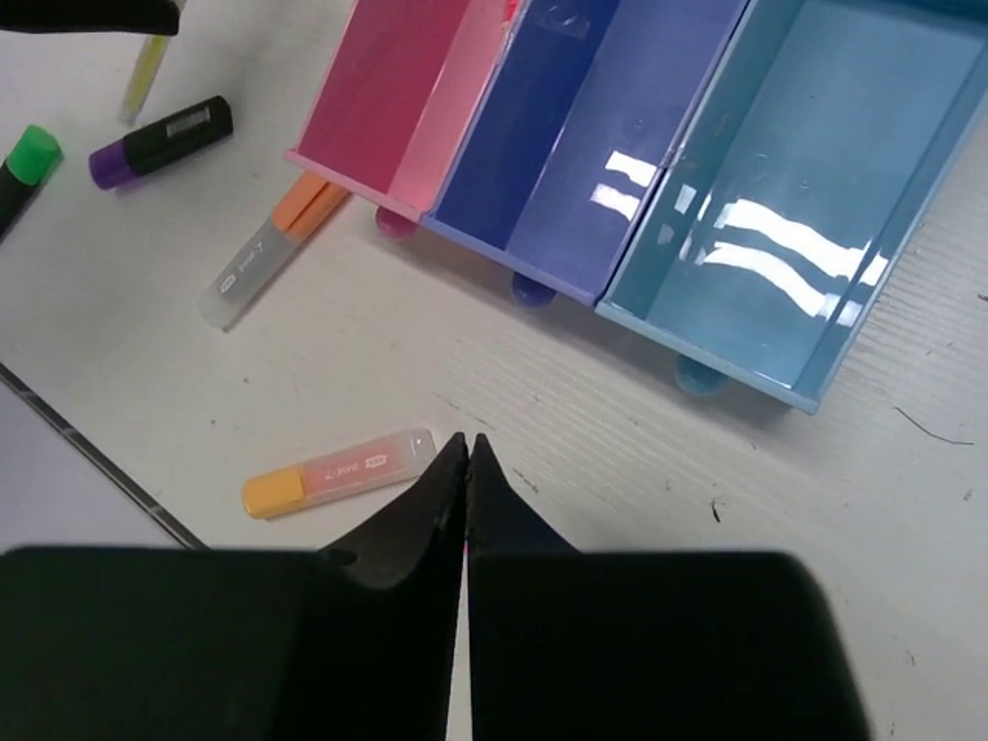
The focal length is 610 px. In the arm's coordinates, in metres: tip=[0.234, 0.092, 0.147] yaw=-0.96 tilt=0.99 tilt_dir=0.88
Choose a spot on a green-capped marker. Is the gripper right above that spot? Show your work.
Green-capped marker: at (33, 161)
Spot straight below the gripper: (591, 432)
Gap right in the image ~ -0.384 m
Gap up in the image ~ 0.176 m
Image right, in the arm's axes = (cos(yaw), sin(yaw)) = (cos(-0.96), sin(-0.96)) = (0.574, -0.819)
Image up, in the arm's axes = (-sin(yaw), cos(yaw)) = (0.819, 0.574)
Move = gap right * image right + gap up * image up = -0.384 * (0.574, -0.819) + 0.176 * (0.819, 0.574) = (-0.076, 0.416) m
Target = tip + move = (0.234, 0.092) + (-0.076, 0.416) = (0.158, 0.508) m
Length of the move = sqrt((-0.076)**2 + 0.416**2) = 0.423 m
Lined up (within 0.02 m)? 0.423 >= 0.02, so no
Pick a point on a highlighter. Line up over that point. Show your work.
Highlighter: at (314, 199)
Spot straight below the gripper: (591, 432)
Gap right in the image ~ -0.145 m
Gap up in the image ~ 0.120 m
Image right, in the arm's axes = (cos(yaw), sin(yaw)) = (cos(-0.96), sin(-0.96)) = (0.574, -0.819)
Image up, in the arm's axes = (-sin(yaw), cos(yaw)) = (0.819, 0.574)
Move = gap right * image right + gap up * image up = -0.145 * (0.574, -0.819) + 0.120 * (0.819, 0.574) = (0.015, 0.188) m
Target = tip + move = (0.234, 0.092) + (0.015, 0.188) = (0.249, 0.280) m
Length of the move = sqrt(0.015**2 + 0.188**2) = 0.189 m
Lined up already (within 0.02 m)? 0.189 >= 0.02, so no
